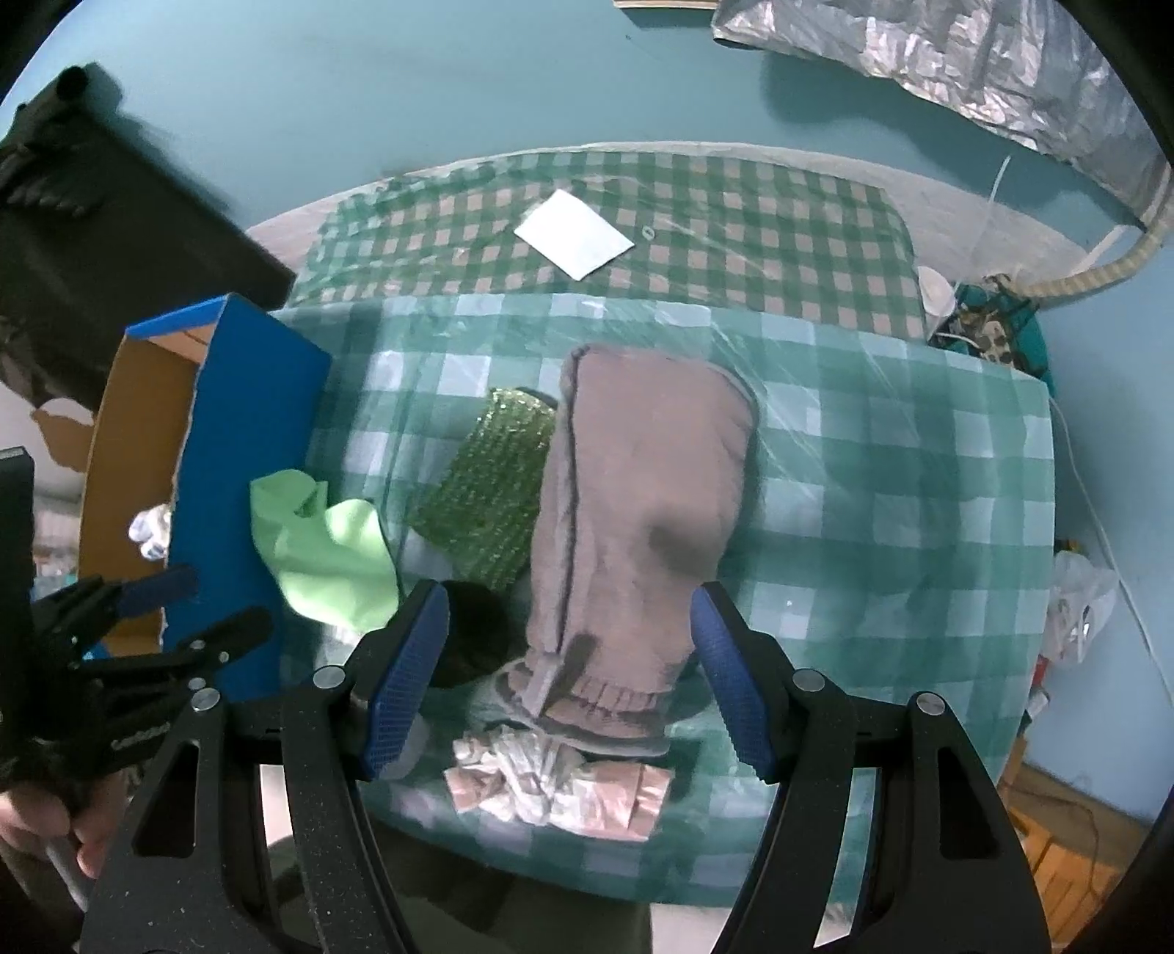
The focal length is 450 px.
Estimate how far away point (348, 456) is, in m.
0.295
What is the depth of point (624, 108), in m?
0.558
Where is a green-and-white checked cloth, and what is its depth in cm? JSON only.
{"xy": [723, 233], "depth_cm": 62.9}
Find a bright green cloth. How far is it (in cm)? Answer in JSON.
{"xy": [332, 568], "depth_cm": 25.3}
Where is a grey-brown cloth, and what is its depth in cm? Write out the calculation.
Position in the image: (646, 465)
Endpoints: (535, 532), (715, 571)
Span in the image = sqrt((715 - 535)^2 + (571 - 532)^2) = 184 px
Real span ≈ 9.0 cm
Depth = focal length * real span / span in the image = 450 * 9.0 / 184 = 22.0 cm
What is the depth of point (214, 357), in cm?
20.4
